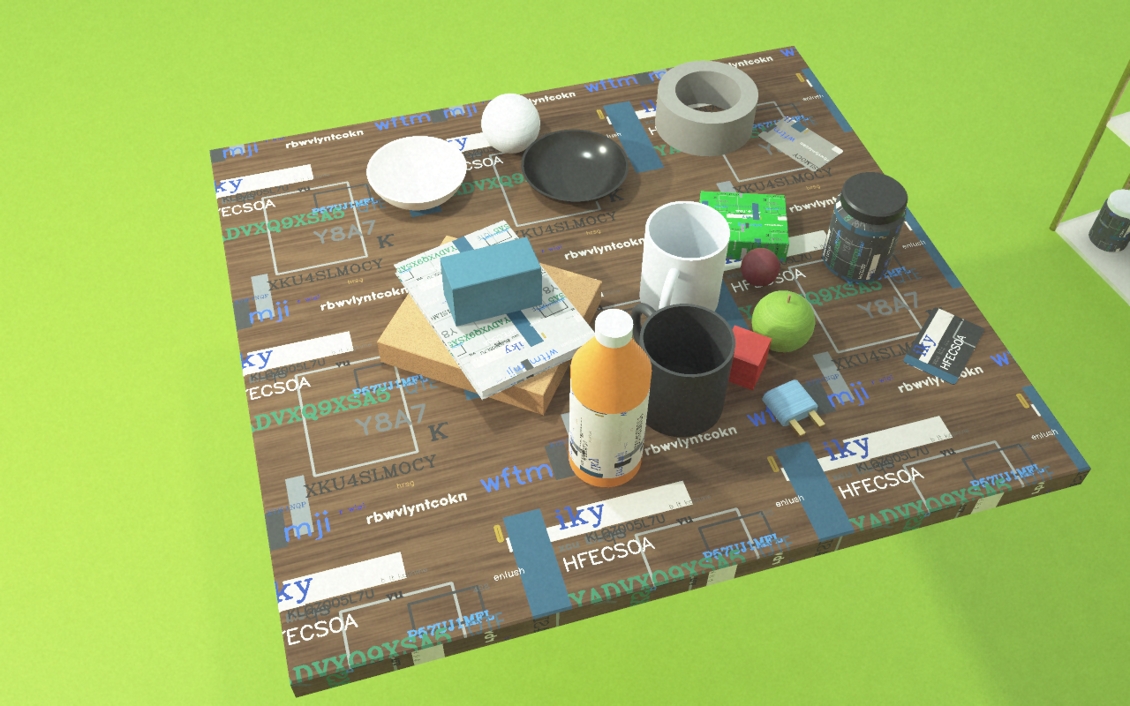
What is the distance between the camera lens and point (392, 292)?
3.820 feet

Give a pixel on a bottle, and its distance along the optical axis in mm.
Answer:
[608, 402], 919 mm

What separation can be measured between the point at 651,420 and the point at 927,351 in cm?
29.5

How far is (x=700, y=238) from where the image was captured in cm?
114.6

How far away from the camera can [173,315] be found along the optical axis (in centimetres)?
205.8

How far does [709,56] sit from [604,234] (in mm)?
1478

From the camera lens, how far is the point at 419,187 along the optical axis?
1.259 m

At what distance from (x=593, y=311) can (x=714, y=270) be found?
0.433ft

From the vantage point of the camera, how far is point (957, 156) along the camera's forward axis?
2355mm

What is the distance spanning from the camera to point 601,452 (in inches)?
38.38

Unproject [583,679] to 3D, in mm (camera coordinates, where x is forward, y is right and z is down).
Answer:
(1628, 26, 472)

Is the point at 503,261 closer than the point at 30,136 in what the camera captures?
Yes

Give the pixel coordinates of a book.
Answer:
(500, 338)

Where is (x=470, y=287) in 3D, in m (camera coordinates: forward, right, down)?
(1.041, -0.088, -0.061)

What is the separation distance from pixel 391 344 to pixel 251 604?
0.791 m

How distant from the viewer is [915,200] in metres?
2.270

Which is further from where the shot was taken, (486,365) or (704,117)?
(704,117)

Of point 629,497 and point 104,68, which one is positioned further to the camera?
point 104,68

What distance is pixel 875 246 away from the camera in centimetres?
113.0
